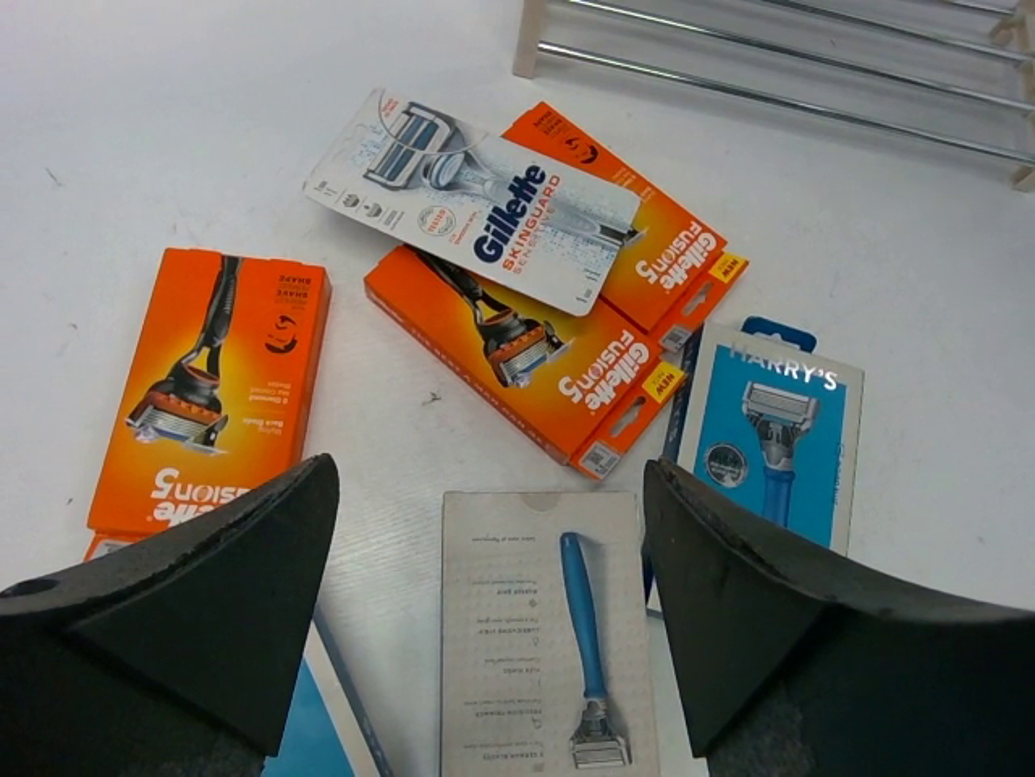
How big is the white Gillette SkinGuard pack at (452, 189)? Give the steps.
Physical size: about 19.8 cm
Endpoints: (338, 140), (613, 258)
Size in pixels = sqrt((613 - 338)^2 + (258 - 140)^2) = 299 px
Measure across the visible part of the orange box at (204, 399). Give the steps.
Physical size: about 10.4 cm
Endpoints: (128, 378), (304, 427)
Size in pixels = sqrt((304 - 128)^2 + (427 - 378)^2) = 183 px
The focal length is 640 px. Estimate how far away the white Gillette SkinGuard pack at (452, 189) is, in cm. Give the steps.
Distance from the camera = focal length * physical size / size in pixels = 640 * 19.8 / 299 = 42.4 cm
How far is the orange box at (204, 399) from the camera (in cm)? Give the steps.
Distance from the camera = focal length * physical size / size in pixels = 640 * 10.4 / 183 = 36.4 cm
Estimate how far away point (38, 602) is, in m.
0.066
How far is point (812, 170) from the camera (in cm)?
51.8
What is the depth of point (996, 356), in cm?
47.9
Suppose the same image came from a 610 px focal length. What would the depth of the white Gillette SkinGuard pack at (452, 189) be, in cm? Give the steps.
Distance from the camera = focal length * physical size / size in pixels = 610 * 19.8 / 299 = 40.4 cm
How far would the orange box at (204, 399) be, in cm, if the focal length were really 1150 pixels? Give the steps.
Distance from the camera = focal length * physical size / size in pixels = 1150 * 10.4 / 183 = 65.4 cm
